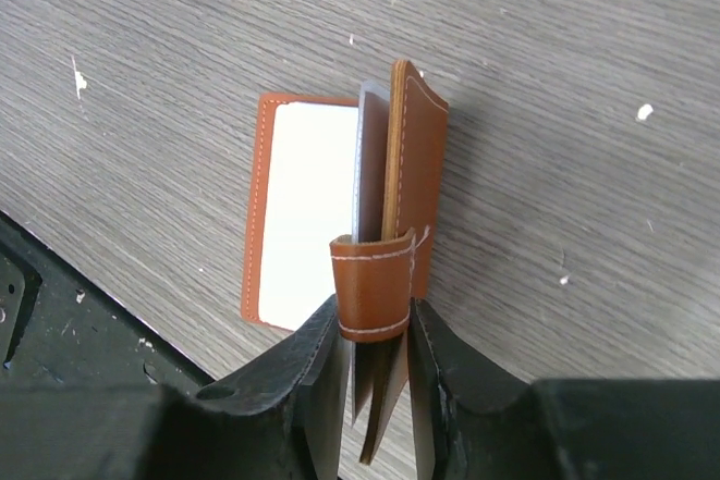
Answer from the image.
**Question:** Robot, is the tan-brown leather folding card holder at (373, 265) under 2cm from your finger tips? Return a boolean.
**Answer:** false

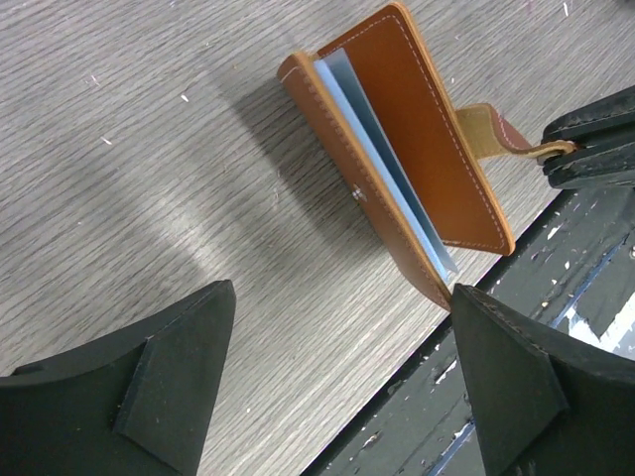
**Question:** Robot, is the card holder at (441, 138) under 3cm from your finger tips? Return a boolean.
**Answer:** false

